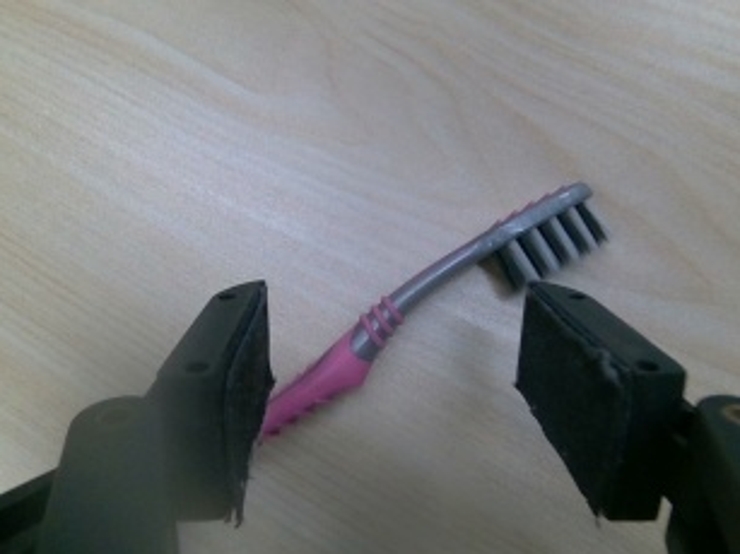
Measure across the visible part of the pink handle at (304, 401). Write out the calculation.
Physical size ≈ 2.8 cm
Edges: (264, 437), (355, 357)
Apparent size = √((355 − 264)² + (437 − 357)²) = 121 px
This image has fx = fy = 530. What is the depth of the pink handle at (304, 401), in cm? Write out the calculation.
Distance from the camera = focal length × physical size ÷ apparent size = 530 × 2.8 ÷ 121 = 12.3 cm
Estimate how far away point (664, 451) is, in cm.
7.0
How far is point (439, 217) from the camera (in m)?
0.138
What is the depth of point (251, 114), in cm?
14.4
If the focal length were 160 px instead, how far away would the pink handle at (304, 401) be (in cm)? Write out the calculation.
Distance from the camera = focal length × physical size ÷ apparent size = 160 × 2.8 ÷ 121 = 3.7 cm
